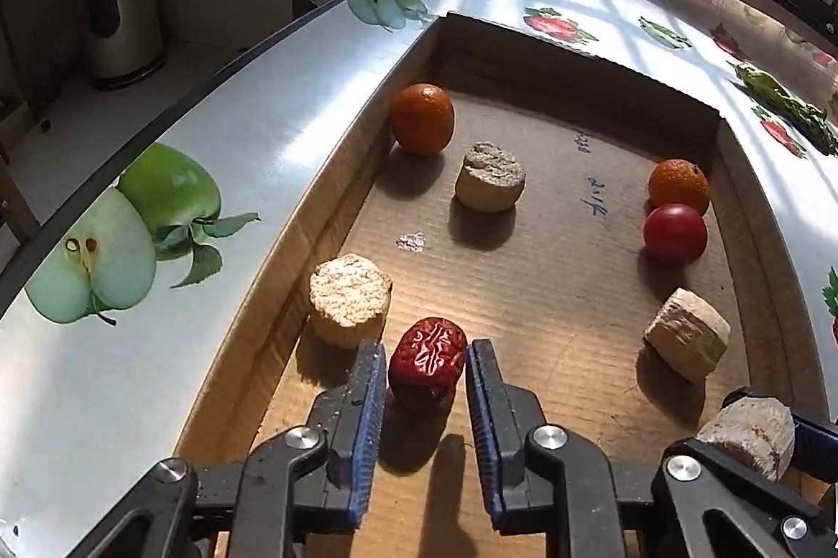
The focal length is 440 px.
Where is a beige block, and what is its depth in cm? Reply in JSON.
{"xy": [351, 301], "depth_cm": 13.4}
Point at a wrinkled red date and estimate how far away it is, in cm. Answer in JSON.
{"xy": [427, 364], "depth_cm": 11.7}
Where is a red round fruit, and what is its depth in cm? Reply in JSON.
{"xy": [675, 233], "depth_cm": 17.1}
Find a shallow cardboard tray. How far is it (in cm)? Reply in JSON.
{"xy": [580, 59], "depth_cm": 24.7}
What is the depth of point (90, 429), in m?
0.100
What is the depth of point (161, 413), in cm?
11.2
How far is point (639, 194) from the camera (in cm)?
21.7
